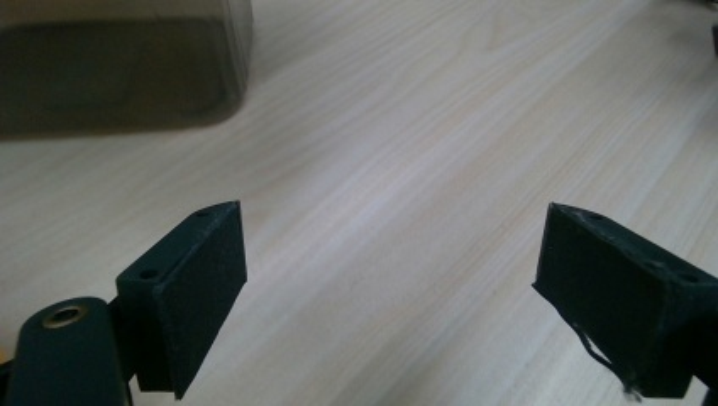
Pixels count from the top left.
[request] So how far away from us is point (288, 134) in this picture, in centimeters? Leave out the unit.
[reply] 21.9
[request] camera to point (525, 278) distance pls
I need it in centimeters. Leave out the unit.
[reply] 17.2
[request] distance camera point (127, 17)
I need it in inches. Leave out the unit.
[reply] 6.4
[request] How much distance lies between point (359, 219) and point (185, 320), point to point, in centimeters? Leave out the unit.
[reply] 12.5
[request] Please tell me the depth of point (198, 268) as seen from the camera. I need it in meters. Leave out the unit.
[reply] 0.074
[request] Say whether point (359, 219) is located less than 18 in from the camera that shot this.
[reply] Yes.
